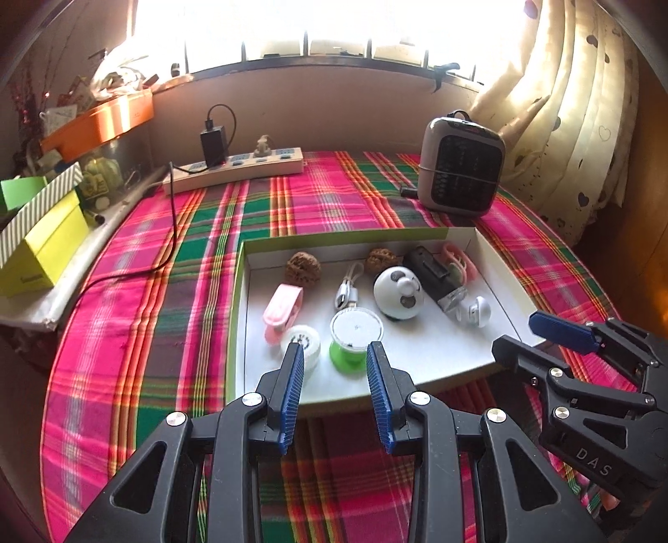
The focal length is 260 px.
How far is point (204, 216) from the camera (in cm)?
30.9
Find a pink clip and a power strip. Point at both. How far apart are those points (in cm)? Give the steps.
Pink clip: pixel (279, 315), depth ~ 17.3 cm
Power strip: pixel (284, 161), depth ~ 38.4 cm
Gap in the image plane ~ 22.8 cm
Depth gap = 38.4 - 17.3 = 21.1 cm
Total distance = sqrt(gap in the image plane**2 + depth gap**2) = sqrt(22.8**2 + 21.1**2) = 31.1 cm
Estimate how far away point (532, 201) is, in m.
0.568
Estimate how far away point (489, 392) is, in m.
0.160
